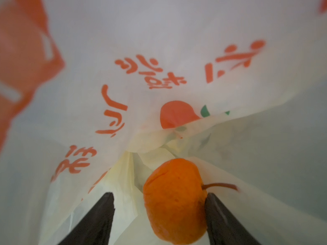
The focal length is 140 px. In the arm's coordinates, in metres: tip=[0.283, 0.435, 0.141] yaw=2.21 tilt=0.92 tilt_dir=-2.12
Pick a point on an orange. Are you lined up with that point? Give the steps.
Orange: pixel (174, 201)
Spot straight below the gripper: (162, 199)
Gap right in the picture ≈ 0.009 m
Gap up in the picture ≈ 0.000 m
Picture right, in the arm's axes = (cos(yaw), sin(yaw)) = (cos(2.21), sin(2.21)) = (-0.597, 0.803)
Picture up, in the arm's axes = (-sin(yaw), cos(yaw)) = (-0.803, -0.597)
Move = gap right × picture right + gap up × picture up = 0.009 × (-0.597, 0.803) + 0.000 × (-0.803, -0.597) = (-0.005, 0.007) m
Goal = tip + move = (0.283, 0.435) + (-0.005, 0.007) = (0.278, 0.442) m
Length of the move = √((-0.005)² + 0.007²) = 0.009 m
Lined up (within 0.02 m)? 0.009 < 0.02, so yes
